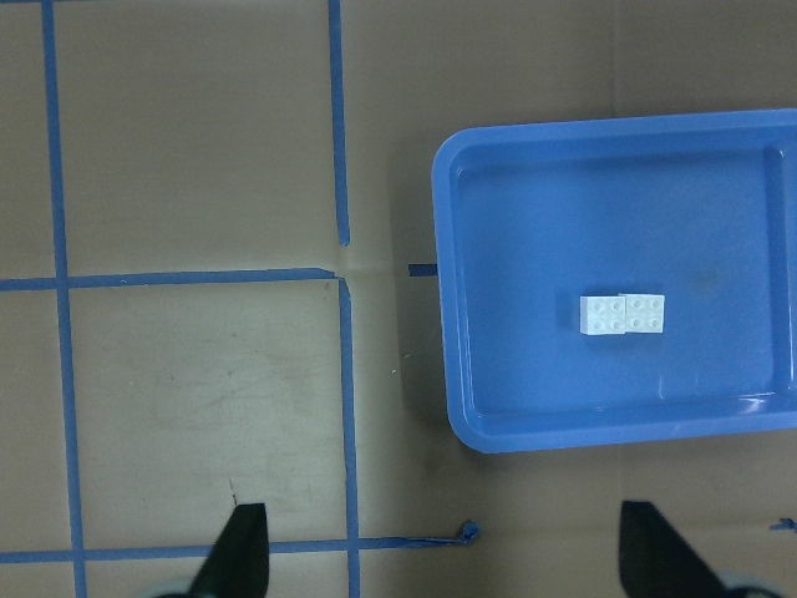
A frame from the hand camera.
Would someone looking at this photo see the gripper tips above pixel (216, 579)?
Yes
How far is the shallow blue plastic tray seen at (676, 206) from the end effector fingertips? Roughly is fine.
Roughly 17in
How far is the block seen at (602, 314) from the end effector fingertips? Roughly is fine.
Roughly 14in
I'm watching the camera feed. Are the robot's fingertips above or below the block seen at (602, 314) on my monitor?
Below
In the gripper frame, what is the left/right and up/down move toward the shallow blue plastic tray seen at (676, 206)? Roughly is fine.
Right: 9in, up: 4in
